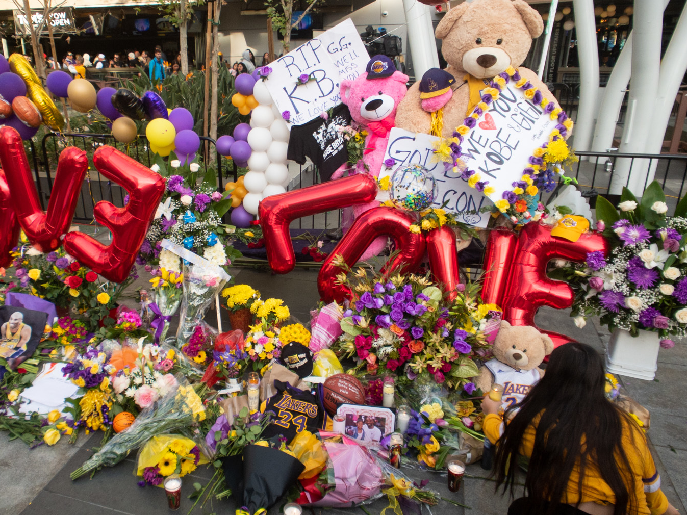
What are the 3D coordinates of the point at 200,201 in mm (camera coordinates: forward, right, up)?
(4003, -1136, 444)

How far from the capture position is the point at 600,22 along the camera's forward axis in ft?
61.3

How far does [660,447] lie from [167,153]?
3.95 metres

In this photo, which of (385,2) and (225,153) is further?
(385,2)

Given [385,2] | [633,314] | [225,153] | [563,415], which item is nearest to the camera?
[563,415]

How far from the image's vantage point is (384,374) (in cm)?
354

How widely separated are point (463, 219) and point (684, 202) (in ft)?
4.57

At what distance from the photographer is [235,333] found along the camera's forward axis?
152 inches

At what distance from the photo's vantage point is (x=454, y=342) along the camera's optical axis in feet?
11.2

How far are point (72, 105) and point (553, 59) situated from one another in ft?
63.8

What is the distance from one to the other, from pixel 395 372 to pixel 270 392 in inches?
34.1

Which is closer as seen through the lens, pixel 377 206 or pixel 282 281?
pixel 377 206

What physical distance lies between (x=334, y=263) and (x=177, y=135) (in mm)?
1627

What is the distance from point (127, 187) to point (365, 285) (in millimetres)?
1855

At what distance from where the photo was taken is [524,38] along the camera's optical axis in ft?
13.3

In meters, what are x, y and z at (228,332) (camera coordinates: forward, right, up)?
(3.95, -0.90, -0.58)

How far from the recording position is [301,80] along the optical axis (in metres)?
4.35

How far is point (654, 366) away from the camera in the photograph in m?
4.03

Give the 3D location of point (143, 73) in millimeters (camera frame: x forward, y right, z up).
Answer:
(10039, -4008, 3689)

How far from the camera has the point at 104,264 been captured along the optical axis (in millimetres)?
3724

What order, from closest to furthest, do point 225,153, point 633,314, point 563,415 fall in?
point 563,415
point 633,314
point 225,153

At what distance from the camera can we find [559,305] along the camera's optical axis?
156 inches

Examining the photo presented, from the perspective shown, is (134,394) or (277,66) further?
(277,66)
